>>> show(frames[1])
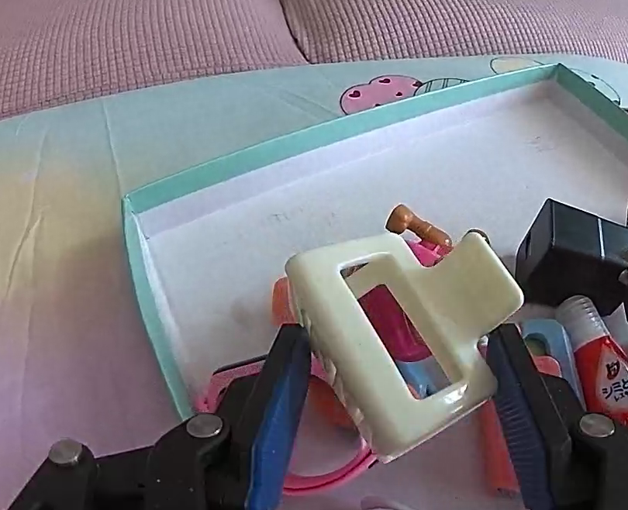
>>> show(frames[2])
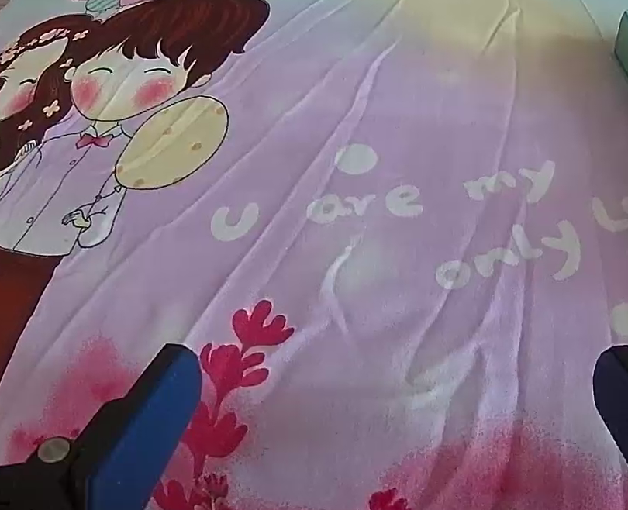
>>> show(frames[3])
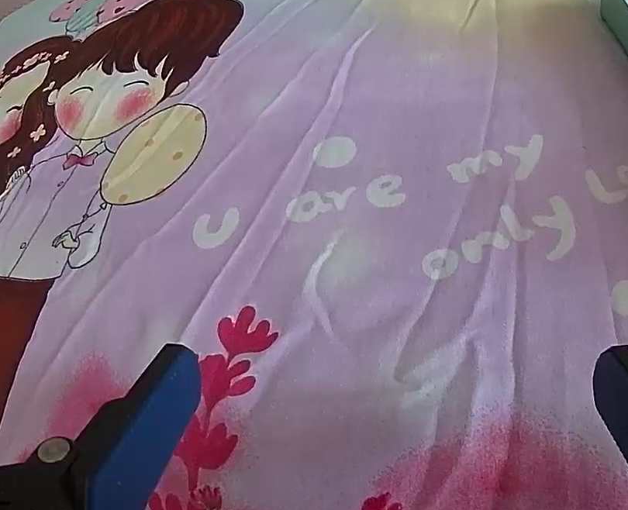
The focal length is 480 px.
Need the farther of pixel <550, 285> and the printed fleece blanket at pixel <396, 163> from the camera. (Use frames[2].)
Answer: printed fleece blanket at pixel <396, 163>
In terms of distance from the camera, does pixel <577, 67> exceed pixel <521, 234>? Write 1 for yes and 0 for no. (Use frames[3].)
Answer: 1
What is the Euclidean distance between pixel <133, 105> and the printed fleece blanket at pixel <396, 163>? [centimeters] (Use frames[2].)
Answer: 16.0
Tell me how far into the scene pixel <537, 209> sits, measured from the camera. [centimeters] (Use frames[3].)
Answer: 16.6
